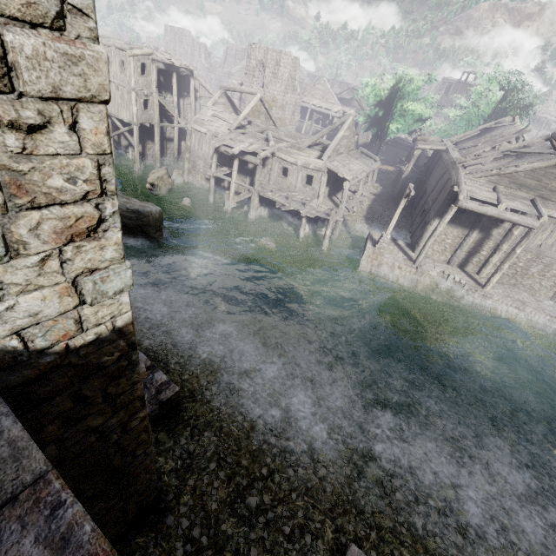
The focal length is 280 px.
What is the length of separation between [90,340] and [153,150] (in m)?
35.1

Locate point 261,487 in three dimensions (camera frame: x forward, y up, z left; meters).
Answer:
(7.62, -5.75, 0.46)

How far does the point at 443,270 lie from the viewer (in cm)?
1983

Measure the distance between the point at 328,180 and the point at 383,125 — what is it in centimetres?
1940

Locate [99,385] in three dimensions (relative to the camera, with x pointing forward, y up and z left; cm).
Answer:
(322, -124, 207)

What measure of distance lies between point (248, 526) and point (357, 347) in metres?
9.02

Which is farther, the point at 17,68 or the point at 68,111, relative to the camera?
the point at 68,111

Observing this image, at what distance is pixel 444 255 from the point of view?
20719 millimetres

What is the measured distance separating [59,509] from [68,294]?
1570mm

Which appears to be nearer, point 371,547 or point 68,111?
point 68,111

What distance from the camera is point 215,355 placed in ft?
38.2

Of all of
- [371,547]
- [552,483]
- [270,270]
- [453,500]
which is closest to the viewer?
[371,547]

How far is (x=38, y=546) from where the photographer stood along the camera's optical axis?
1320mm

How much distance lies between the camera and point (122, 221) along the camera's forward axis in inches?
651

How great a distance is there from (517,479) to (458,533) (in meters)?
3.93

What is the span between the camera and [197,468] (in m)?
7.62

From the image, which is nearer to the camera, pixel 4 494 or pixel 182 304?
pixel 4 494

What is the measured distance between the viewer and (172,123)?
3203 centimetres

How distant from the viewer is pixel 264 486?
7699 mm

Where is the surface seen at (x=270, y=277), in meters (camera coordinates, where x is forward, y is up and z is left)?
(17.92, 0.03, 0.48)

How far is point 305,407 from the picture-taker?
1053 centimetres

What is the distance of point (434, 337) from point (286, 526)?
12787 millimetres

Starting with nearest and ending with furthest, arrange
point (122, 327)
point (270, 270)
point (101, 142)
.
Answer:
1. point (101, 142)
2. point (122, 327)
3. point (270, 270)
